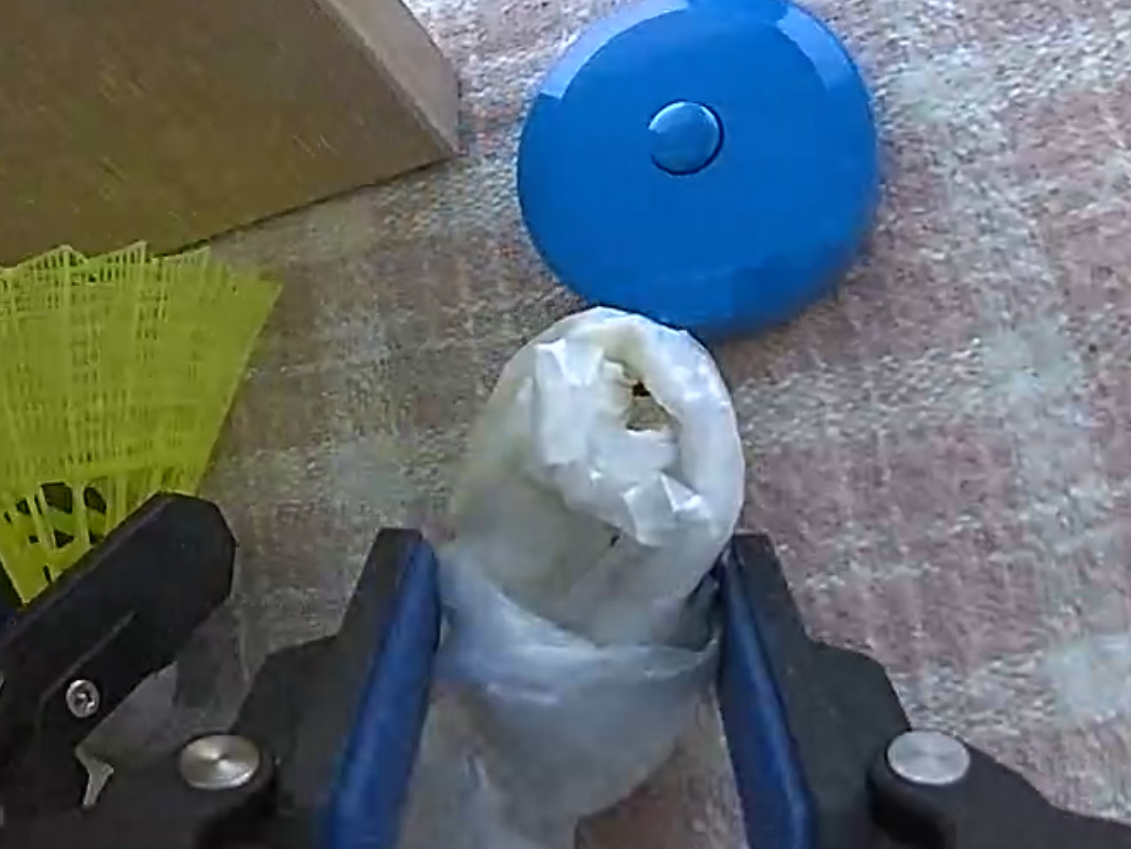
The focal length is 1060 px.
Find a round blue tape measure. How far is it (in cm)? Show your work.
Pixel: (698, 152)
Endpoints: (532, 100), (875, 206)
Apparent size = sqrt((875 - 532)^2 + (206 - 100)^2) = 359 px
Actual size ≈ 4.8 cm
Depth = focal length * actual size / apparent size = 1060 * 4.8 / 359 = 14.2 cm
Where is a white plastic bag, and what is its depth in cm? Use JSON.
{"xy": [601, 470], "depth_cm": 11.0}
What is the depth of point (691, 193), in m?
0.134
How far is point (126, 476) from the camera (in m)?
0.151
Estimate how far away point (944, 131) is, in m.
0.137
